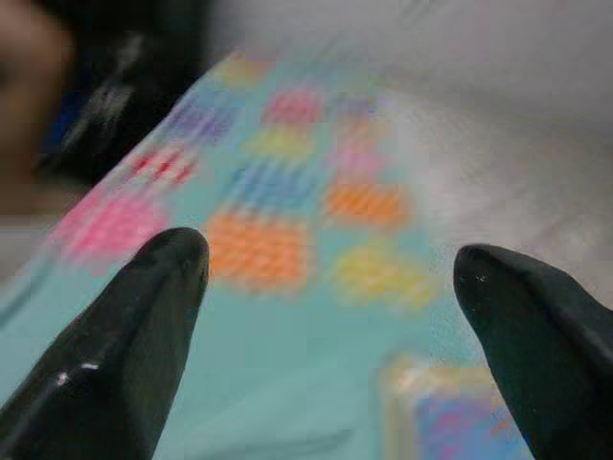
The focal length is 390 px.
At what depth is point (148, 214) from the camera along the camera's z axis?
0.491m

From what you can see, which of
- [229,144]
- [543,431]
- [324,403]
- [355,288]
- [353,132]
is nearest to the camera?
[543,431]

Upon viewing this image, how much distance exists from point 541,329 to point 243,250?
1.381 ft

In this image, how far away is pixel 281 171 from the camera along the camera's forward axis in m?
0.663

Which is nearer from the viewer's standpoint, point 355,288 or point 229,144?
point 355,288

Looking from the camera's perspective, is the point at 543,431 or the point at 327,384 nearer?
the point at 543,431

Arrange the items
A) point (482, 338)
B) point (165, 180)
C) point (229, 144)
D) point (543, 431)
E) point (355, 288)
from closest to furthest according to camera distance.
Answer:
point (543, 431)
point (482, 338)
point (355, 288)
point (165, 180)
point (229, 144)

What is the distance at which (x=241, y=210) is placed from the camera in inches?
21.34

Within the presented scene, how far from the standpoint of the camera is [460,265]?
10.0cm

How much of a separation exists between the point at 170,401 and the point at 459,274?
2.94 inches

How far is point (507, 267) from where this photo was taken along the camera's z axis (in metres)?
0.080

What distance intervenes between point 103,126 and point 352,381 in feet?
3.238

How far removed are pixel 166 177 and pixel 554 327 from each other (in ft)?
1.874

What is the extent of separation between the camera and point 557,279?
0.243 feet

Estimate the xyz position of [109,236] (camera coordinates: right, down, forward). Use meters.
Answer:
(-0.228, 0.008, 0.442)

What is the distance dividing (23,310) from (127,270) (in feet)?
1.148

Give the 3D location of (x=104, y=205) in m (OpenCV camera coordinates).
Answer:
(-0.256, -0.029, 0.485)

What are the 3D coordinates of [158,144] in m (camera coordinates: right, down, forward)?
(-0.251, -0.140, 0.643)

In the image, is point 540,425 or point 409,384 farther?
point 409,384

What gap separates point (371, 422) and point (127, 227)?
34.2 centimetres

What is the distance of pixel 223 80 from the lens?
94.4 cm

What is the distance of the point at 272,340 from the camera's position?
1.212ft

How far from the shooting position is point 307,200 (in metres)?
0.603
